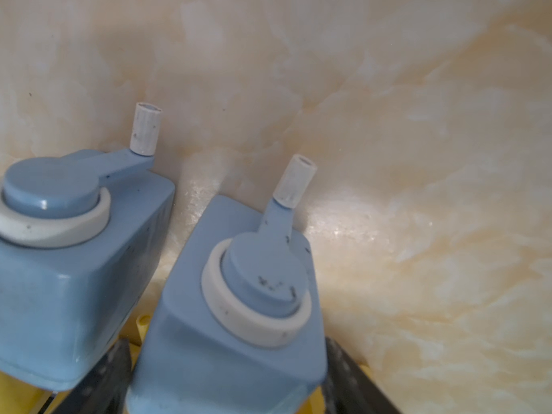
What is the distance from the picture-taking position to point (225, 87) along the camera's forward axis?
4.66 inches

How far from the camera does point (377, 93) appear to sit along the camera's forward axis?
119mm

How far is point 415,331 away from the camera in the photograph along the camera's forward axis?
0.552 feet

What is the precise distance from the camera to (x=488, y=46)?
113 mm

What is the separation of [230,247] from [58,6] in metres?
0.13

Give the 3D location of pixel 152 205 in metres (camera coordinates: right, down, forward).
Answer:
(-0.054, -0.001, 0.109)

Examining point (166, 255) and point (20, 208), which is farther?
point (166, 255)

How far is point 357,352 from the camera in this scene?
178mm

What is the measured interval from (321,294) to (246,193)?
0.07m

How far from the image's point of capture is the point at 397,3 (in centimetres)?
10.7

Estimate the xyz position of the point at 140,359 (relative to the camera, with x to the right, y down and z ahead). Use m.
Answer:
(-0.042, 0.044, 0.076)

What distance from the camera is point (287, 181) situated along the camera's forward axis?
0.13 m

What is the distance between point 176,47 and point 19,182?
8.1 cm

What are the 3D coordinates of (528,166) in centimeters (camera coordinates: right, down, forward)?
(9.9, -1.5, 13.0)

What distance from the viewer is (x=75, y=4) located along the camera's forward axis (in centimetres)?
10.5

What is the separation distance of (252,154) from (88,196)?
0.246 feet

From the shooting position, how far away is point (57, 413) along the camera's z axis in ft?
0.18

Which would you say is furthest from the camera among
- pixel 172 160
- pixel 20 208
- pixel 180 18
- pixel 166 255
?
pixel 166 255

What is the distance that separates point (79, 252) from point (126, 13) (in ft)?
0.32

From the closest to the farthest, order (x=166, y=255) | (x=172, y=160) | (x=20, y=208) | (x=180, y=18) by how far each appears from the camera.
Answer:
(x=20, y=208), (x=180, y=18), (x=172, y=160), (x=166, y=255)

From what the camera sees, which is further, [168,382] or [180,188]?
[180,188]

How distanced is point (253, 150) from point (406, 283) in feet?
0.34

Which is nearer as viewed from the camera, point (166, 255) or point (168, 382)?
point (168, 382)
